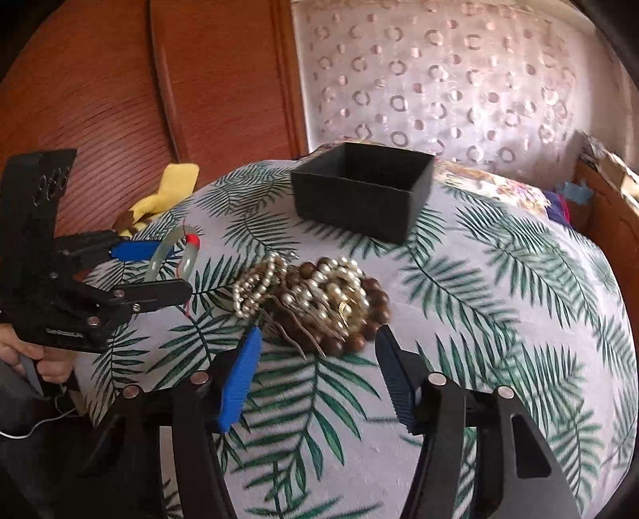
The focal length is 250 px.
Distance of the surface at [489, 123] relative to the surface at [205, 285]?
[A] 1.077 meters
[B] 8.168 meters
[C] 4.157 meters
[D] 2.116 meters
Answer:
D
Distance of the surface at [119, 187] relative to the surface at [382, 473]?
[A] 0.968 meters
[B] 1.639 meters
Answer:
A
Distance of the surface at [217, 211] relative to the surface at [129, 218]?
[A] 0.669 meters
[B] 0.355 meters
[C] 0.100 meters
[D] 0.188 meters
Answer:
B
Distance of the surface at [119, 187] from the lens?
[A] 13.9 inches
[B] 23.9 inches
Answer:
B
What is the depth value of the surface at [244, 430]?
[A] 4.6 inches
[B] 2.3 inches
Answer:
A
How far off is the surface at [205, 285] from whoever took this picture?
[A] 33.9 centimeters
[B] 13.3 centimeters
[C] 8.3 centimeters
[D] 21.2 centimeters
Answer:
D
